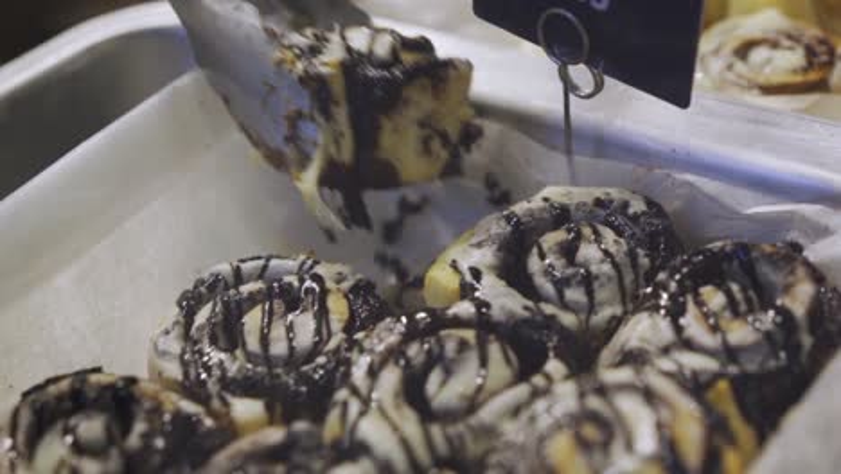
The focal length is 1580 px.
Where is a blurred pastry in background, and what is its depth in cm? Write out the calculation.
Position in the image: (766, 56)
Endpoints: (699, 54), (834, 58)
Span in pixels = √((834 - 699)² + (58 - 54)²) = 135 px
Physical span ≈ 7.6 cm
Distance = focal length · physical span / span in pixels = 1580 · 7.6 / 135 = 88.9 cm
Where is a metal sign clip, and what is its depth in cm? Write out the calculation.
Position in the image: (568, 61)
Endpoints: (559, 8), (570, 166)
Span in pixels = √((570 - 559)² + (166 - 8)²) = 158 px
Physical span ≈ 6.4 cm
Distance = focal length · physical span / span in pixels = 1580 · 6.4 / 158 = 64.0 cm
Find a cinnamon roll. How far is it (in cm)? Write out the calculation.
Position in the image: (561, 259)
Endpoints: (426, 277), (680, 243)
Span in pixels = √((680 - 426)² + (277 - 243)²) = 256 px
Physical span ≈ 10.1 cm
Distance = focal length · physical span / span in pixels = 1580 · 10.1 / 256 = 62.3 cm
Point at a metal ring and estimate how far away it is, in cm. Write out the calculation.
Position in the image: (575, 24)
Endpoints: (543, 13), (583, 61)
Span in pixels = √((583 - 543)² + (61 - 13)²) = 62 px
Physical span ≈ 2.5 cm
Distance = focal length · physical span / span in pixels = 1580 · 2.5 / 62 = 63.7 cm
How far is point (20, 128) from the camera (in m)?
0.759
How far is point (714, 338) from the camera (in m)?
0.559
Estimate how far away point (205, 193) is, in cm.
73.0
